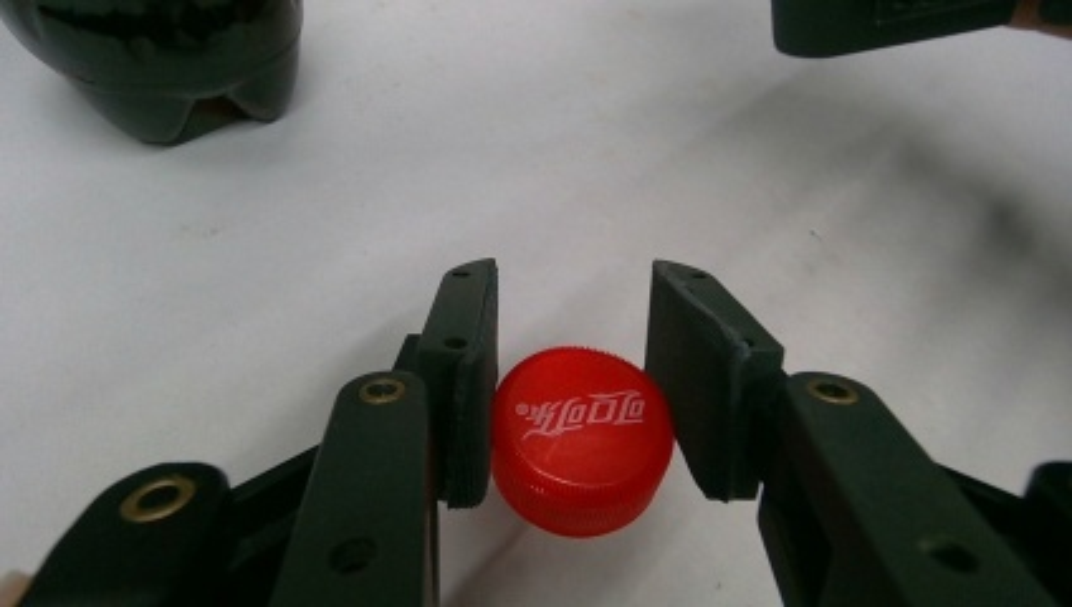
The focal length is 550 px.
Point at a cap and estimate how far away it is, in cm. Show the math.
Location: (580, 441)
Opposite edges: (582, 347), (582, 537)
Size in the image = 537 − 347 = 190 px
Actual size ≈ 3.1 cm
Distance = focal length × actual size ÷ size in the image = 550 × 3.1 ÷ 190 = 9.0 cm
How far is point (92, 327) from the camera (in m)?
0.11
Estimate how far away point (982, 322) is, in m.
0.17
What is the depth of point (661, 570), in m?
0.11
